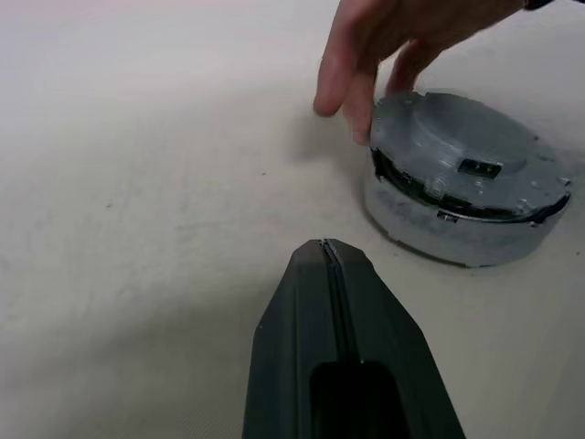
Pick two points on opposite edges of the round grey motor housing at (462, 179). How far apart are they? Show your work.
Actual size: about 8.0 cm
Edges: (372, 171), (570, 190)
Size in pixels = sqrt((570 - 372)^2 + (190 - 171)^2) = 199 px
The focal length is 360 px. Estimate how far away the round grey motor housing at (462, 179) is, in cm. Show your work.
Depth = focal length * actual size / size in pixels = 360 * 8.0 / 199 = 14.5 cm
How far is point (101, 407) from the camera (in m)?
0.116
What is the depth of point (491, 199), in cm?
13.5
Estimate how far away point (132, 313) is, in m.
0.142
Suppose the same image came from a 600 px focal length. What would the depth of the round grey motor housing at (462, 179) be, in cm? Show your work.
Depth = focal length * actual size / size in pixels = 600 * 8.0 / 199 = 24.1 cm
